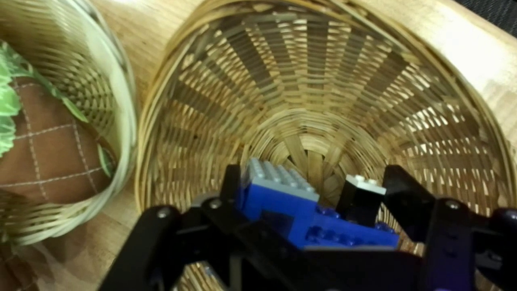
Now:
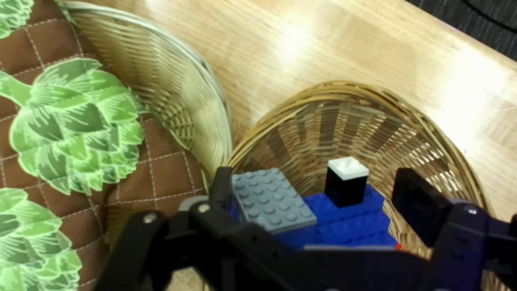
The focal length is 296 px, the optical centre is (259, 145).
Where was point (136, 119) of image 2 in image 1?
[9, 84]
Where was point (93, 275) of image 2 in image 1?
out of view
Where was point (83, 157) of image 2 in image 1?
out of view
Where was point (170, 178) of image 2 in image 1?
[57, 156]
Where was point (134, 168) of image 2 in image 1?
[10, 145]
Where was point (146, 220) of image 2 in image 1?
on the gripper
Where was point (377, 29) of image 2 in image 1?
out of view
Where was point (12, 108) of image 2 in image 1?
out of view
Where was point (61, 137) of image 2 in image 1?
out of view
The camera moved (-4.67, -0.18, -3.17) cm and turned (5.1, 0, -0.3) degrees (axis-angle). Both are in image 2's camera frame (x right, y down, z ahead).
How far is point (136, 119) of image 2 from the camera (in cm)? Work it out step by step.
Match in image 1: (9, 84)
Lens distortion: small
Without the rotation = (9, 84) rotated by (-5.1, 0, 0.3) degrees = (13, 110)
Parallax in x = 13 − 136 = -123 px
Pixels from centre = 13 − 259 = -246 px
Depth = (focal length × move right − pixels from centre × move ahead) / parallax = (296 × (-4.67) − (-246) × (-3.17)) / (-123) = (-1382.32 − 779.82) / (-123) = -2162.14 / (-123) = 17.6 cm
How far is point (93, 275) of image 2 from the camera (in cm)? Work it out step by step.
Match in image 1: out of view, so can't triangulate
Depth ≈ 18.1 cm
